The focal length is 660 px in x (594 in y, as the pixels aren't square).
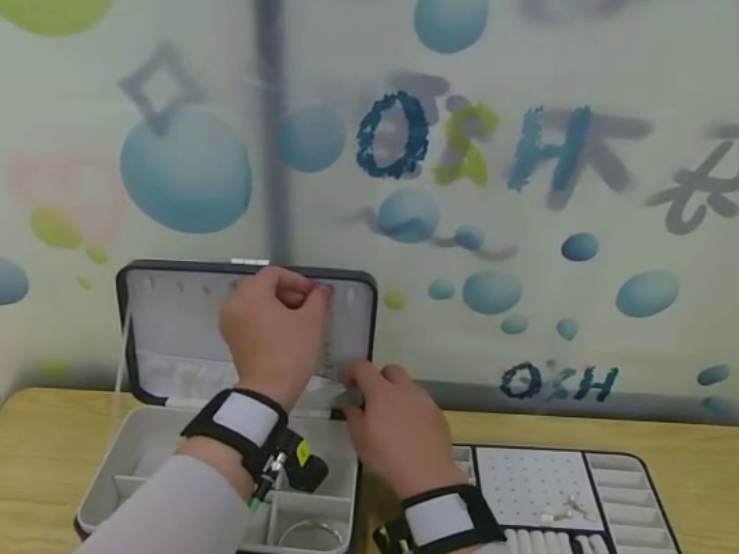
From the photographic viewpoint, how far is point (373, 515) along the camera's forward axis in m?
0.609

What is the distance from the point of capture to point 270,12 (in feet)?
1.711

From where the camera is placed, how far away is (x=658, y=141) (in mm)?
599

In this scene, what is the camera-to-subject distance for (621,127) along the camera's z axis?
58.9 cm

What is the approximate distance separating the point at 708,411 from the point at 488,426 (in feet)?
0.866

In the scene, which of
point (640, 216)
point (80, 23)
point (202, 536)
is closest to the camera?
point (202, 536)

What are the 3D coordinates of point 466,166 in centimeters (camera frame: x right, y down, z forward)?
(8.5, -10.8, 62.1)

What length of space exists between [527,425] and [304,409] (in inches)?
9.74

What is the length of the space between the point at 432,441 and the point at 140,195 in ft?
1.178

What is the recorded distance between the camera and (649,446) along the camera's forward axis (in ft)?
2.279

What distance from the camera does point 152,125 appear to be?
1.861ft

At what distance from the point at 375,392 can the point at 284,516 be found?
167 millimetres

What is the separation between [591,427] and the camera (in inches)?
27.88

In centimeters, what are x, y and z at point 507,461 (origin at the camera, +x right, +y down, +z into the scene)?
(13.7, 20.3, 64.6)

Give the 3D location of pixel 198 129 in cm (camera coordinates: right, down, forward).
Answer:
(-14.7, -13.9, 57.1)

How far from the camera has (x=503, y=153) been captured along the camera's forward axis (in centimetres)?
60.5

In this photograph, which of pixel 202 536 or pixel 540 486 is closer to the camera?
pixel 202 536

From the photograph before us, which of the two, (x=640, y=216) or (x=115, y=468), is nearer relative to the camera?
(x=115, y=468)

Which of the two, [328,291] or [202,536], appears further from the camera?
[328,291]

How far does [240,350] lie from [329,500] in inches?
7.50

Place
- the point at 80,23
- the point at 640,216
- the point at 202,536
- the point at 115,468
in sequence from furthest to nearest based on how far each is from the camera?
the point at 640,216 > the point at 115,468 > the point at 80,23 > the point at 202,536

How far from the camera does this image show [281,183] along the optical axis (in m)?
0.608

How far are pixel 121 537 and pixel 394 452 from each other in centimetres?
23.0
